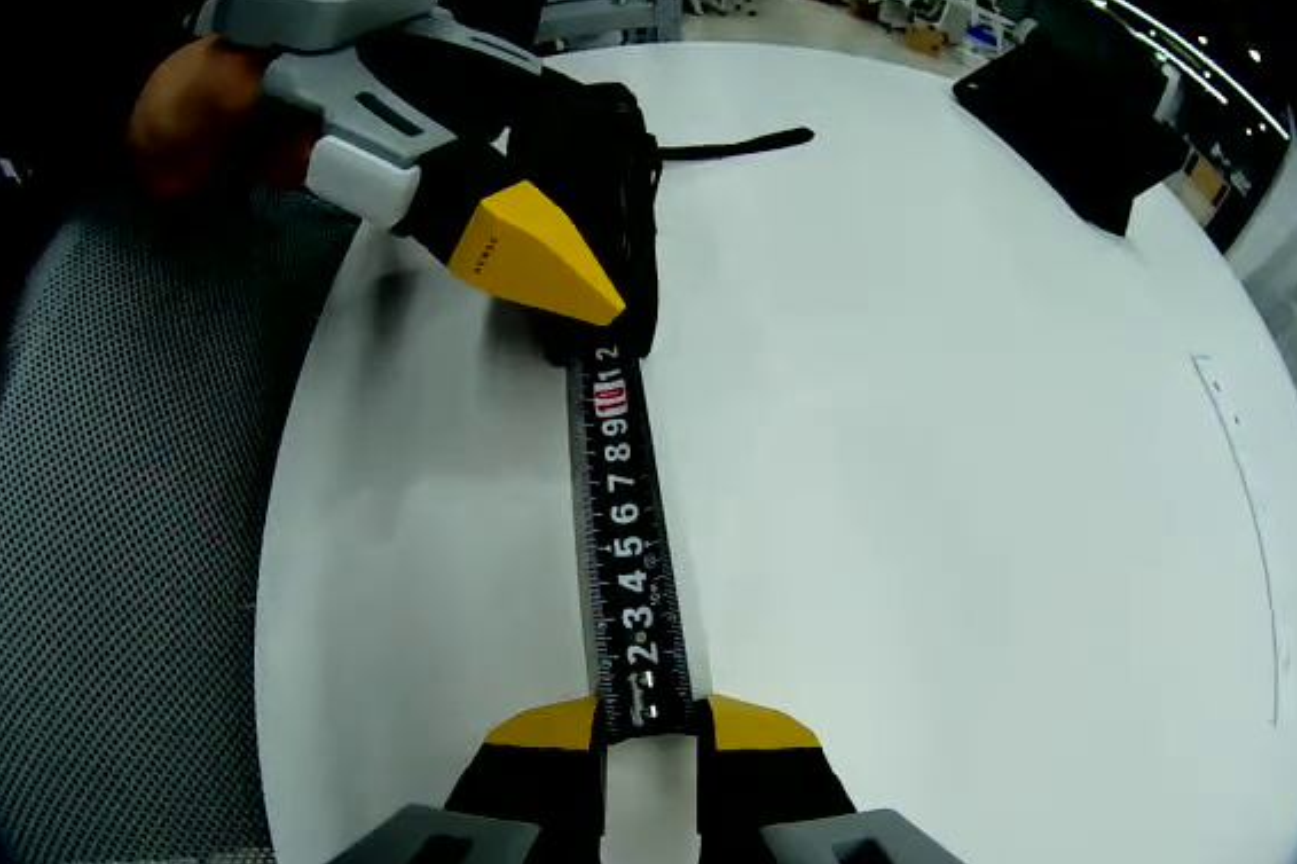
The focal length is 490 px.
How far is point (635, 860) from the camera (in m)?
0.104
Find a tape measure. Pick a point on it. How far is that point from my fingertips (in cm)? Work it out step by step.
Where the fingertips would meet: pixel (667, 678), depth ≈ 12.5 cm
Tape measure: pixel (631, 599), depth ≈ 11.5 cm
Ahead = object depth − fingertip depth = 11.5 − 12.5 = -1.0 cm
Right of the fingertips ≈ -0.9 cm
Down from the fingertips ≈ -2.7 cm
Distance = √(ahead² + right² + down²) = √((-1.0)² + (-0.9)² + (-2.7)²) = 3.0 cm
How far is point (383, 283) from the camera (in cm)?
20.9
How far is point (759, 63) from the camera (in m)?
0.332
